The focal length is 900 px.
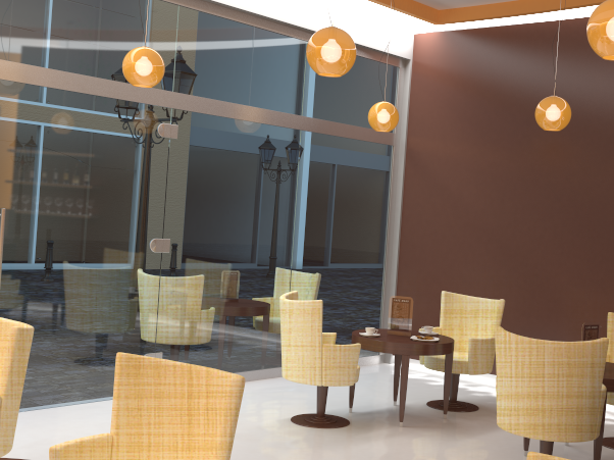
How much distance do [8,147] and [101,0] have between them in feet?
4.73

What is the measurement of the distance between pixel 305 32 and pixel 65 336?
12.6 ft

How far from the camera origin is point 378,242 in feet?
33.5

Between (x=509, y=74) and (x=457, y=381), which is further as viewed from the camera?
(x=509, y=74)

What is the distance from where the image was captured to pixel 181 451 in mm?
3950

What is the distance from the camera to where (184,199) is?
813 centimetres

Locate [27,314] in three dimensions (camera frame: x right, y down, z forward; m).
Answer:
(-2.13, 0.65, 7.09)

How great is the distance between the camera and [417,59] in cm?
1026

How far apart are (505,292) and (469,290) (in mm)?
448

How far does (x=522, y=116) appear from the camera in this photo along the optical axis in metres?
9.29

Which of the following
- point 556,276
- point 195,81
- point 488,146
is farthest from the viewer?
point 488,146

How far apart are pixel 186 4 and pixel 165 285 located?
8.09 feet

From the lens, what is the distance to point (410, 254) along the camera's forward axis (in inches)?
403

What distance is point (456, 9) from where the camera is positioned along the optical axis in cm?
971

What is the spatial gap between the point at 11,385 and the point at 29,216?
2.65m

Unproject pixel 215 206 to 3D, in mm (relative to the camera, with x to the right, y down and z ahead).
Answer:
(-836, -217, 8401)

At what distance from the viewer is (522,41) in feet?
30.6

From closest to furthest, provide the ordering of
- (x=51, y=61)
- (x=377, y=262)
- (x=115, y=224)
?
(x=51, y=61)
(x=115, y=224)
(x=377, y=262)

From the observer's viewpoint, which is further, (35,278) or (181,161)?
(181,161)

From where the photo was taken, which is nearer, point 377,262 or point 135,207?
point 135,207

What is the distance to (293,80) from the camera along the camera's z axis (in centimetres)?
903

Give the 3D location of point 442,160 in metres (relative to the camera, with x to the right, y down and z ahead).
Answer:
(1.51, -0.77, 9.98)

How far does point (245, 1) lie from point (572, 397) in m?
4.78
